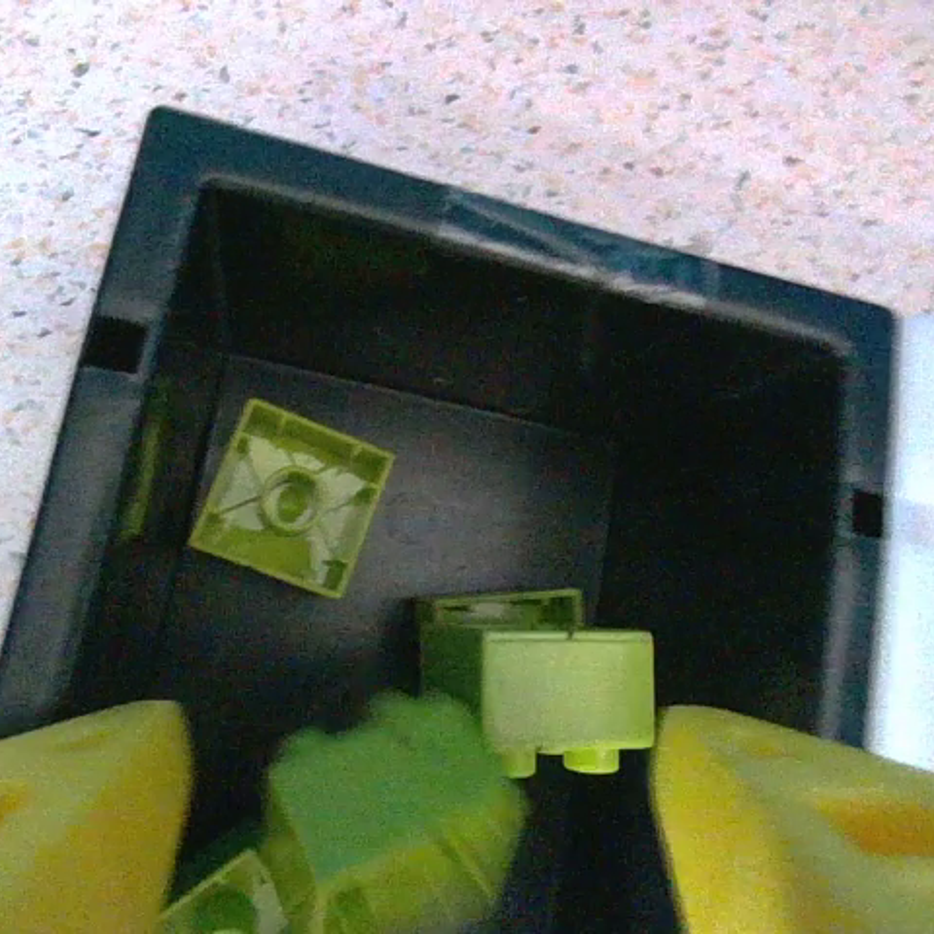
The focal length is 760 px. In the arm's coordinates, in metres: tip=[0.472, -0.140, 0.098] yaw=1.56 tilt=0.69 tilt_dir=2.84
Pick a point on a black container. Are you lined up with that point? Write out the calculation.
Black container: at (96, 467)
Going straight down, the gripper lands at: (339, 682)
Error right in the picture ≈ -0.040 m
Error up in the picture ≈ 0.034 m
Picture right, in the arm's axes = (cos(yaw), sin(yaw)) = (cos(1.56), sin(1.56)) = (0.011, 1.000)
Picture up, in the arm's axes = (-sin(yaw), cos(yaw)) = (-1.000, 0.011)
Move = error right × picture right + error up × picture up = -0.040 × (0.011, 1.000) + 0.034 × (-1.000, 0.011) = (-0.034, -0.040) m
Goal = tip + move = (0.472, -0.140) + (-0.034, -0.040) = (0.438, -0.180) m
Distance to move = √((-0.034)² + (-0.040)²) = 0.052 m
Lined up (within 0.02 m)? 0.052 ≥ 0.02, so no
